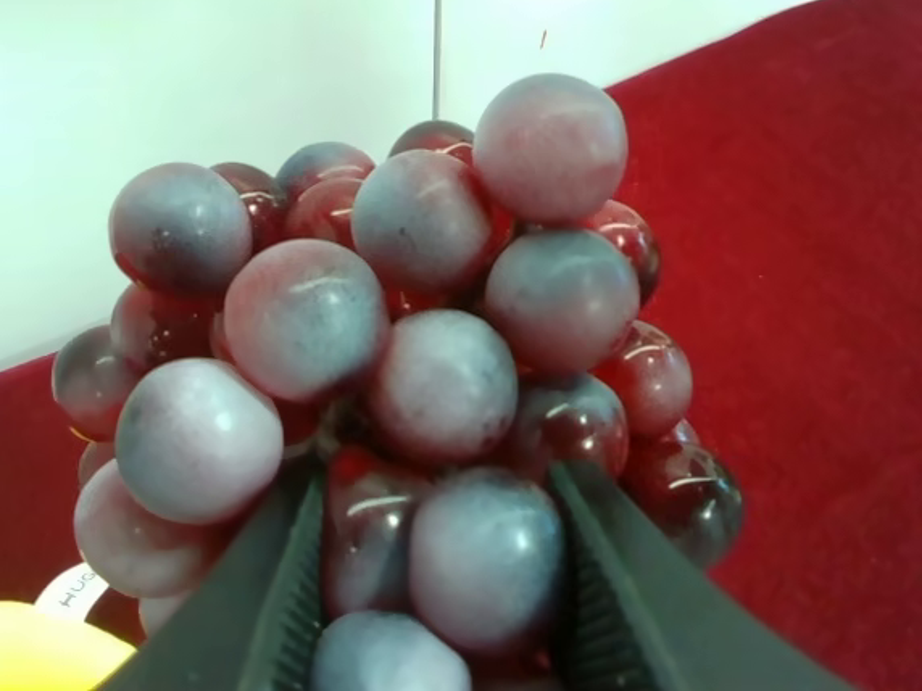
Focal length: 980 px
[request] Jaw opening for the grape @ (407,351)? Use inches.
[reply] About 0.6 inches, judging by the image.
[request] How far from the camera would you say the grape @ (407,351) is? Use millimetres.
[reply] Its depth is about 110 millimetres.
